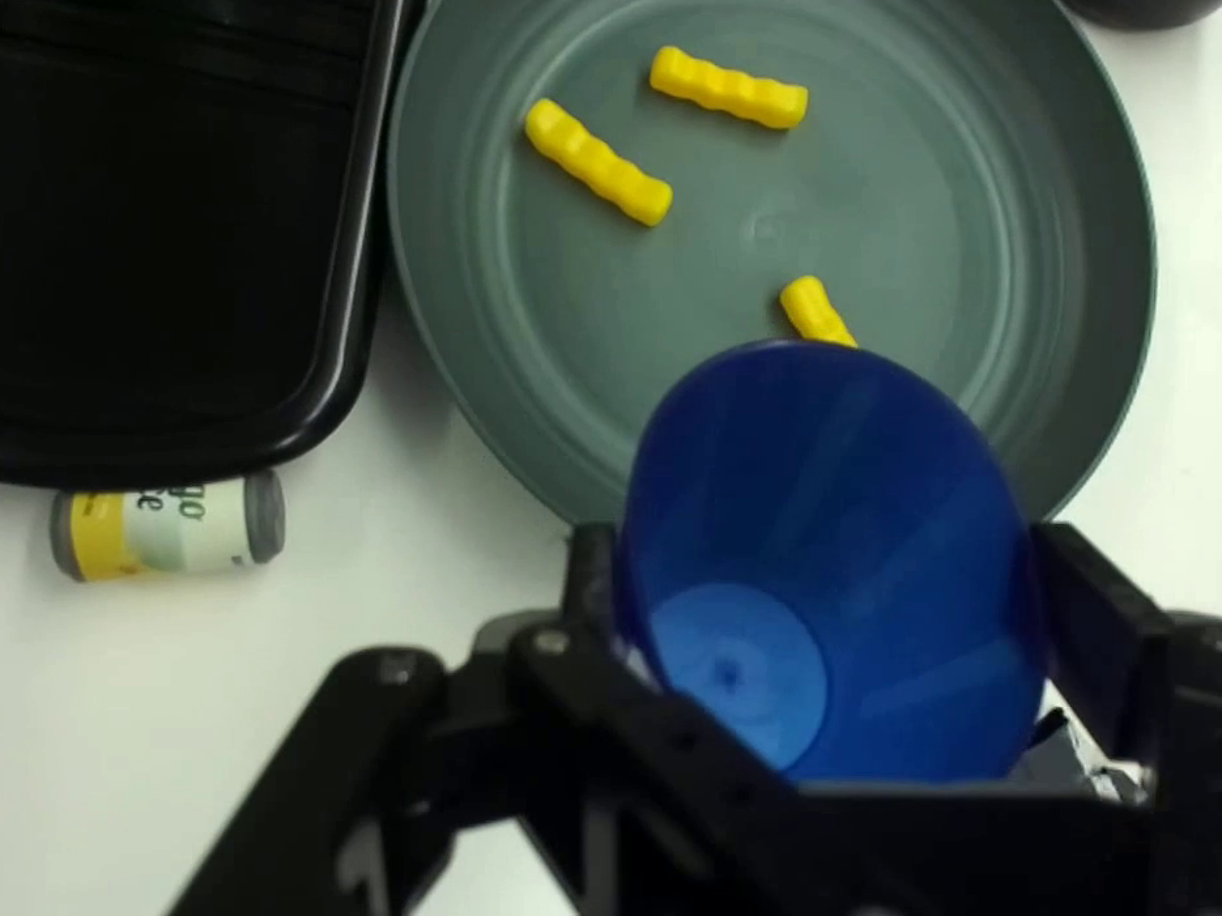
<question>Which object lies further away from the lens, the small can at (x=192, y=528) or the grey-green plate at (x=948, y=192)?</question>
<answer>Between the small can at (x=192, y=528) and the grey-green plate at (x=948, y=192), the one lying at greater depth is the grey-green plate.</answer>
<question>need width of the small can at (x=192, y=528)
Answer in inches.</question>
<answer>From the image, the width of the small can at (x=192, y=528) is estimated at 0.9 in.</answer>
<question>How far is the blue cup at (x=825, y=600) away from the small can at (x=192, y=528) (inches)?</question>
<answer>A string stretched from the blue cup at (x=825, y=600) to the small can at (x=192, y=528) would measure 6.5 in.</answer>
<question>How far away from the viewer does the blue cup at (x=825, y=600) sit (inches)?</question>
<answer>The photo places the blue cup at (x=825, y=600) at a depth of 7.7 in.</answer>
